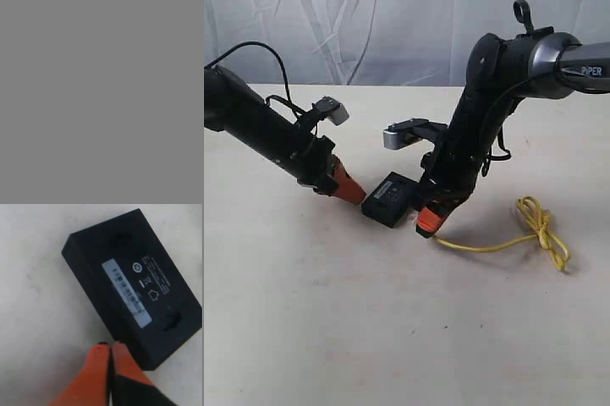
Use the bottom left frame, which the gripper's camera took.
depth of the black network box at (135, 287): 13 centimeters.
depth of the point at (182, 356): 16 centimeters.
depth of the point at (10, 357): 12 centimeters.
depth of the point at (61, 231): 15 centimeters.
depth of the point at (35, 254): 14 centimeters.
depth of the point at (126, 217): 14 centimeters.
